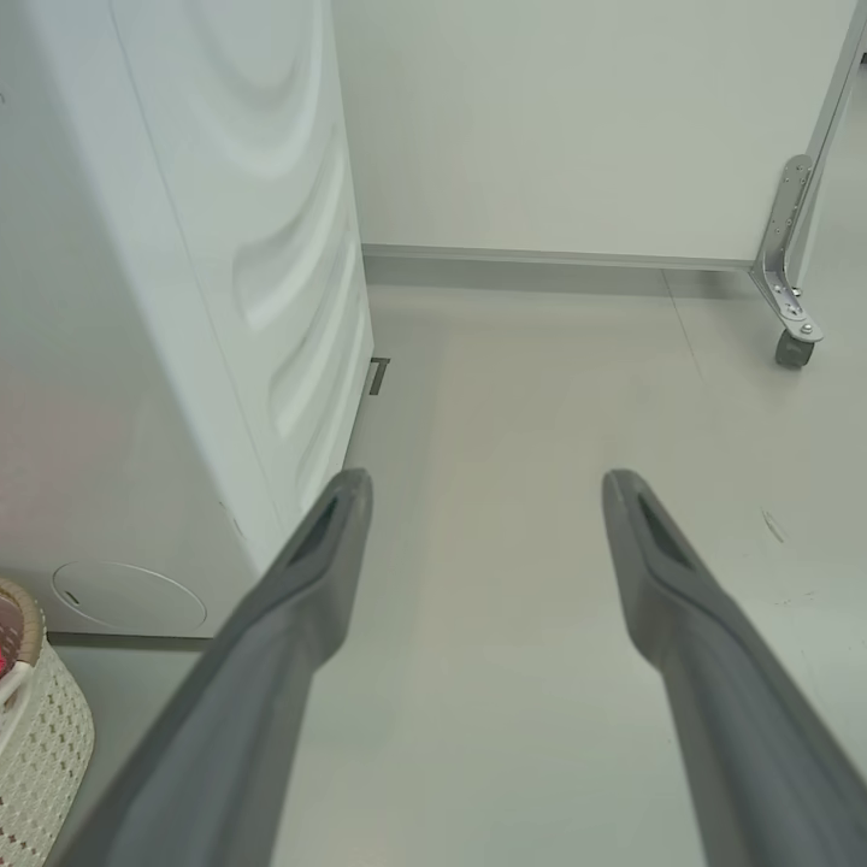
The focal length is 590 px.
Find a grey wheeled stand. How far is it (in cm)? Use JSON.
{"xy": [792, 353], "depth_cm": 79.4}
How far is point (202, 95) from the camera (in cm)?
32.1
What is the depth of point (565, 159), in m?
0.80
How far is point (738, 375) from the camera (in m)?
0.81
